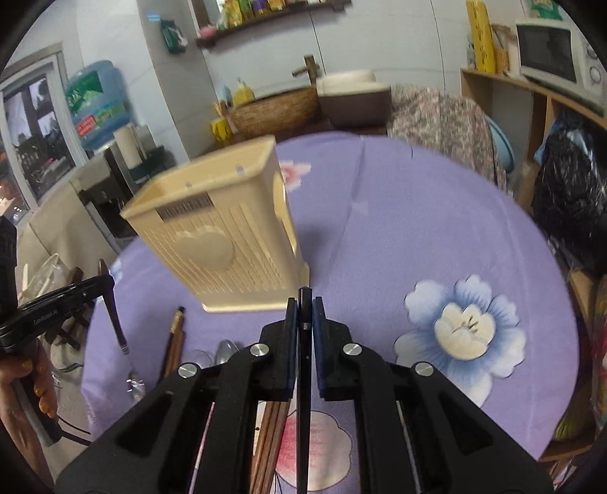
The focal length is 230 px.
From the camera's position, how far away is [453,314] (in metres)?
0.19

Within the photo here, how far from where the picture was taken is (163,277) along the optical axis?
327 millimetres

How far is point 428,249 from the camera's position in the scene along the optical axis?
0.821 ft

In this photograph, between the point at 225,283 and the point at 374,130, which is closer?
the point at 225,283

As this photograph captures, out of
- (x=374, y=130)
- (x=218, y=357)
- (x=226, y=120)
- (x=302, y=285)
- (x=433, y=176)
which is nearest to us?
(x=218, y=357)

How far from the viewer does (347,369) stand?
0.07 metres

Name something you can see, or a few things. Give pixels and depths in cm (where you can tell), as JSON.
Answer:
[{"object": "covered chair", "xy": [444, 114], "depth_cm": 54.0}, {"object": "round table", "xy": [436, 213], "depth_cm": 28.9}, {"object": "thin black utensil", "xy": [304, 380]}]

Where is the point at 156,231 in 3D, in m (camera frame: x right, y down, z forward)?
(-0.123, -0.012, 0.166)

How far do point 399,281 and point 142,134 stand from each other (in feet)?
3.64

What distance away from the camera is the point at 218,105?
1011 mm

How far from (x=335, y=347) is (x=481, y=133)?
2.781ft

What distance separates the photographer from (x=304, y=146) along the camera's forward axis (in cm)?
55.6

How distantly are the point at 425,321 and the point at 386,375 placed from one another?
159 mm

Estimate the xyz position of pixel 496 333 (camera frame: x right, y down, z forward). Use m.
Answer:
(0.183, 0.084, 0.154)

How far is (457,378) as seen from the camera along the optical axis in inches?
5.56

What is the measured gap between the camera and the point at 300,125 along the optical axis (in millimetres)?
761

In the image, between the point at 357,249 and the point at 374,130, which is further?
the point at 374,130

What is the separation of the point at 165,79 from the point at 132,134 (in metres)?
0.29
